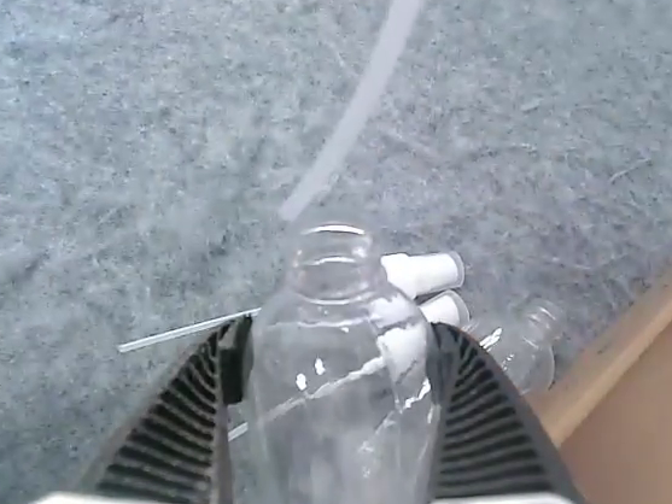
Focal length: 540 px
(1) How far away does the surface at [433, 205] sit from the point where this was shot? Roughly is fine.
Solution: Approximately 28 cm.
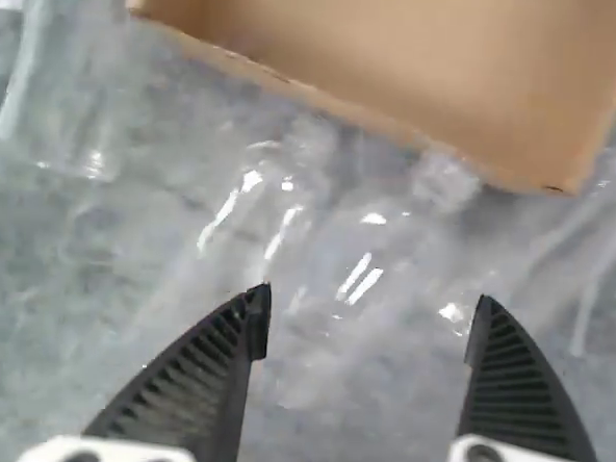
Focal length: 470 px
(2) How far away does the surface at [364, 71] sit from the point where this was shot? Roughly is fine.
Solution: Approximately 20 cm.
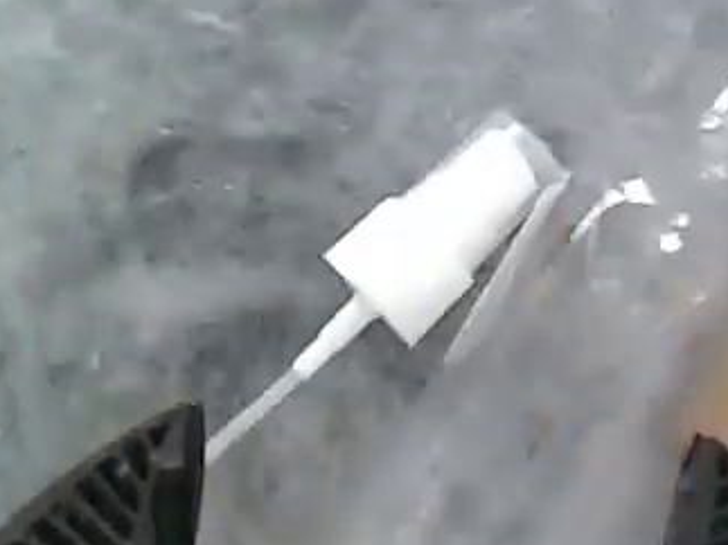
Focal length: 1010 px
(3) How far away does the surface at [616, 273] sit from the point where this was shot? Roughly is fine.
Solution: Approximately 20 cm.
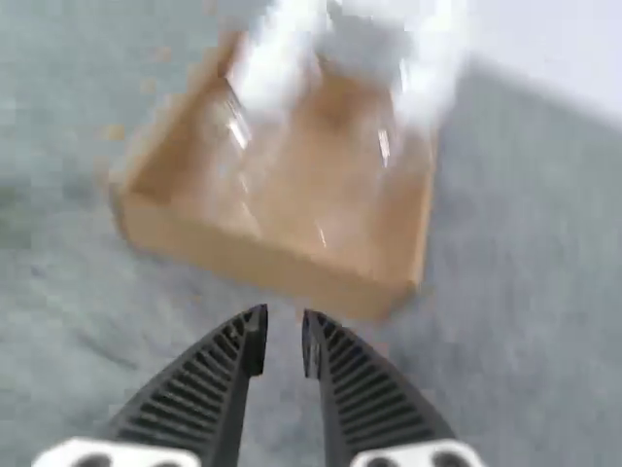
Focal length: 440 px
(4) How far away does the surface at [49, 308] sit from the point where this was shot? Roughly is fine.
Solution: Approximately 22 cm.
